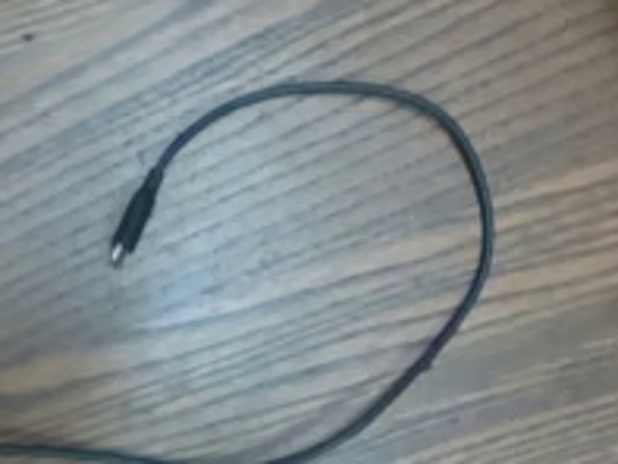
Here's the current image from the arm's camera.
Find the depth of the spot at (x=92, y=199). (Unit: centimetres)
39.9 cm.
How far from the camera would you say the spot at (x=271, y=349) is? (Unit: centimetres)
40.8 cm, roughly.
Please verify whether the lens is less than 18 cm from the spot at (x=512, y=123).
no
